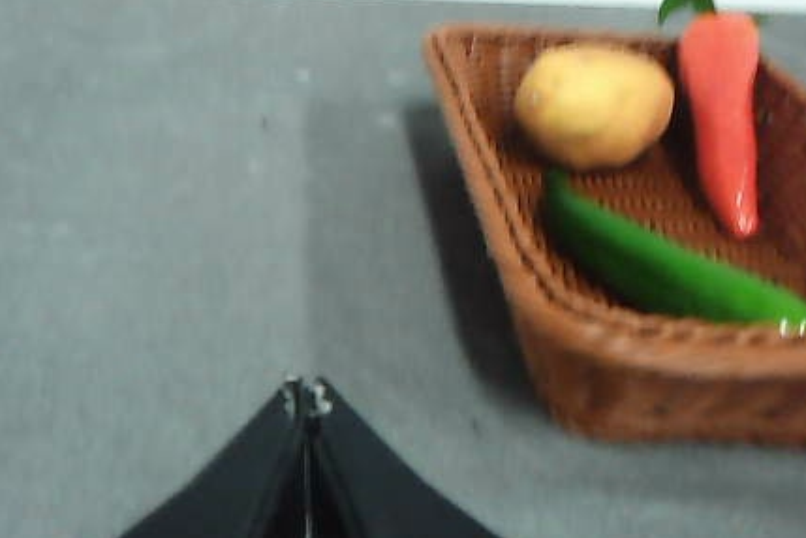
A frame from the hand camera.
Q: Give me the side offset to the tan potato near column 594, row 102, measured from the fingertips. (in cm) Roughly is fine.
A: Roughly 14 cm to the right for the tan potato near column 594, row 102.
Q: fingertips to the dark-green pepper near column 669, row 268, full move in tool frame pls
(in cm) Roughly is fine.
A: The hand-frame displacement from the fingertips to the dark-green pepper near column 669, row 268 is 14 cm to the right, 6 cm down and 19 cm forward.
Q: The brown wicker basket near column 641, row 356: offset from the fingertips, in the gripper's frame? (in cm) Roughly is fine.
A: In gripper coordinates, the offset from the fingertips to the brown wicker basket near column 641, row 356 is 10 cm to the right, 5 cm down and 10 cm forward.
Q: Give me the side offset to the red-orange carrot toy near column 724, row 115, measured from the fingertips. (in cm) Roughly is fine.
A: Roughly 21 cm to the right for the red-orange carrot toy near column 724, row 115.
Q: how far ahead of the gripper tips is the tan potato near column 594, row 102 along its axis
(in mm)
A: About 302 mm, forward only.
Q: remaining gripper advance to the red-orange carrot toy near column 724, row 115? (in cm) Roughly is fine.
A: 31 cm along the approach axis.
